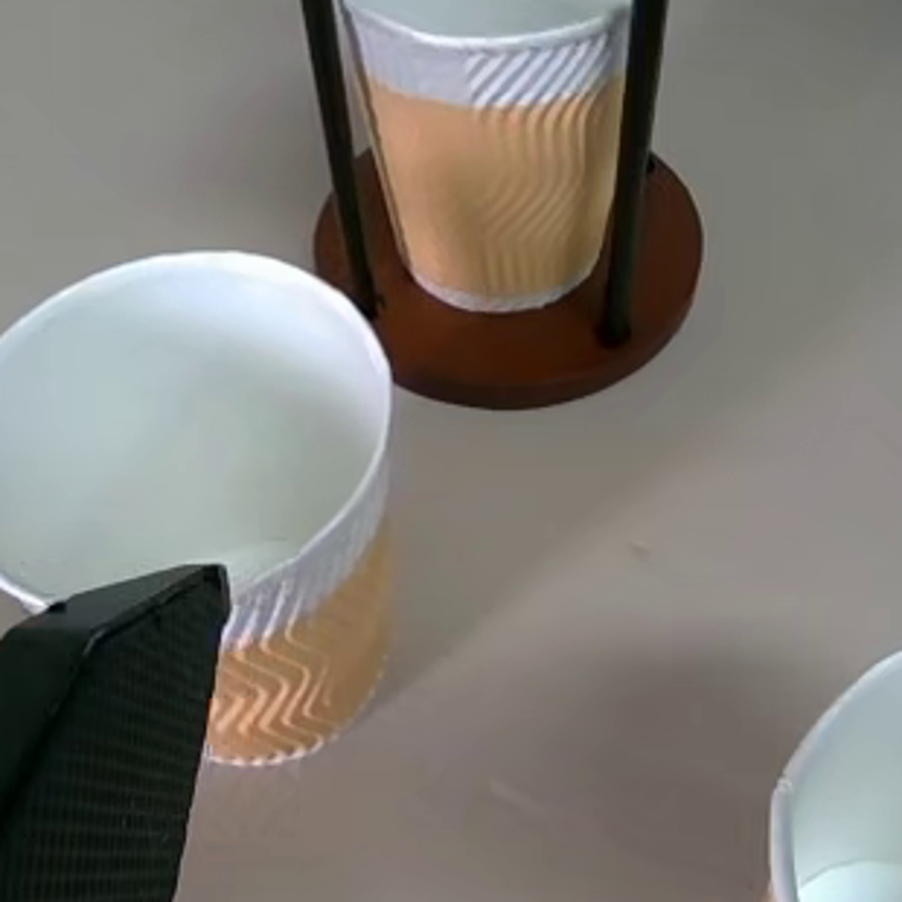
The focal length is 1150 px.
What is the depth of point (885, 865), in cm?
22.5
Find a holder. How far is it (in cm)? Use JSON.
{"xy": [554, 353], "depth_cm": 28.9}
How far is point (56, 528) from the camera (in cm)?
20.5
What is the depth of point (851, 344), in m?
0.299
